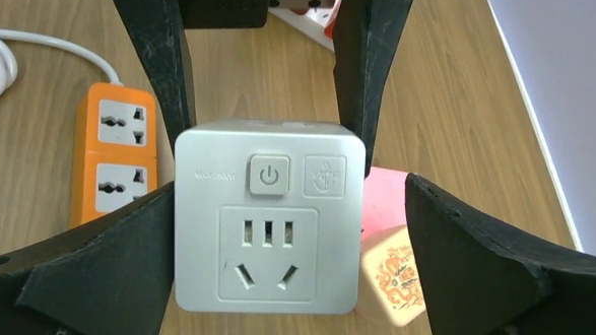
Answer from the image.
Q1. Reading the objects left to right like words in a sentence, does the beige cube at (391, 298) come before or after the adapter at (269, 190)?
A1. After

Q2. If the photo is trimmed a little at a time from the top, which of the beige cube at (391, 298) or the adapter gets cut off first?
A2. The adapter

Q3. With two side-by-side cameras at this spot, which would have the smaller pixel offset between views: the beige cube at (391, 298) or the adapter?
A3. The beige cube

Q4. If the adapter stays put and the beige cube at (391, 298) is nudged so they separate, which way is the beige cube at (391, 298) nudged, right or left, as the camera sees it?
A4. Right

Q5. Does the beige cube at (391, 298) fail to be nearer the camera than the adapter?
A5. Yes

